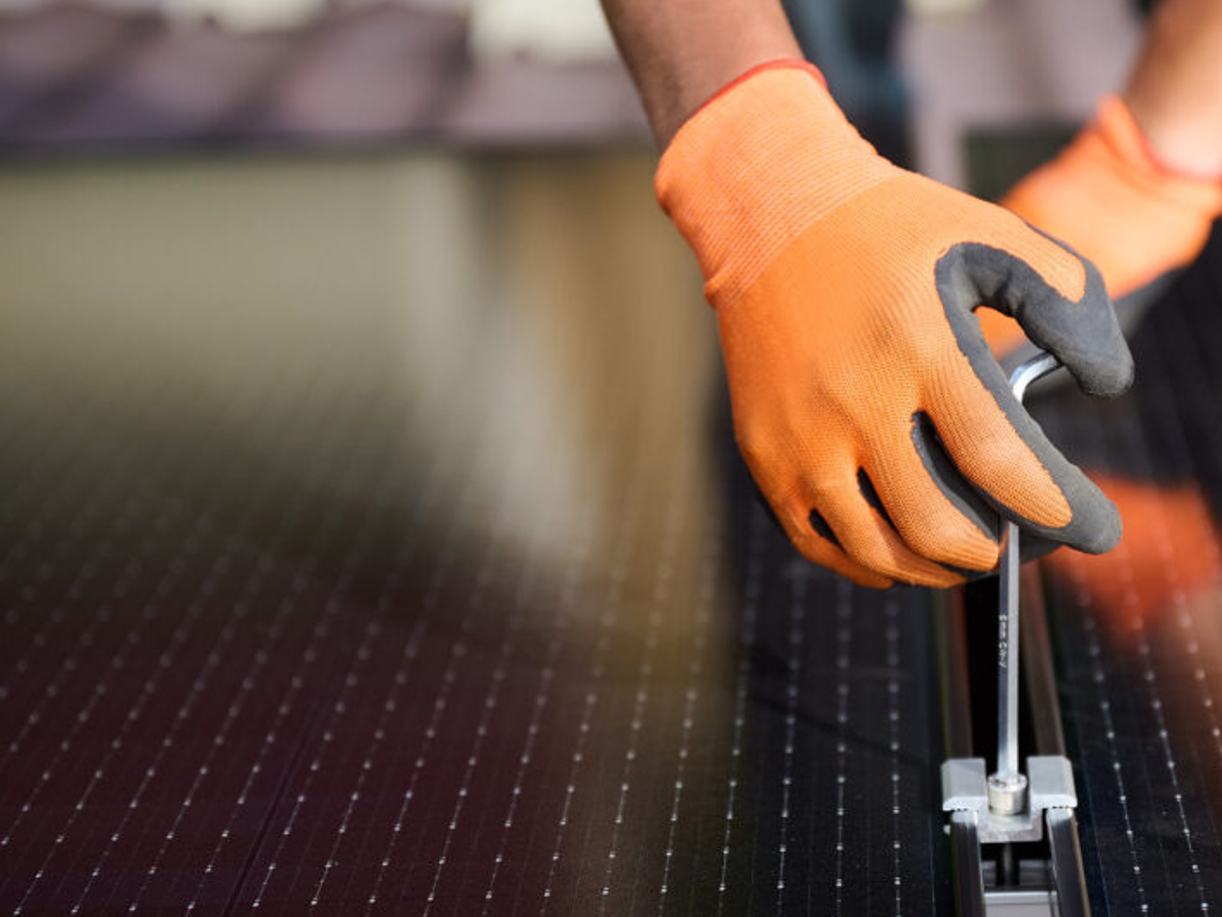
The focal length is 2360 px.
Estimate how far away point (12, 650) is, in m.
0.913
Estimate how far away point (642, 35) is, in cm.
90.2
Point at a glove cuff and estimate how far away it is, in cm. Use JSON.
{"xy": [760, 171], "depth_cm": 84.2}
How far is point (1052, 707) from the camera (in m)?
0.849
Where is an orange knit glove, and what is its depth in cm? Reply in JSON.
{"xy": [879, 338], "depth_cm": 79.9}
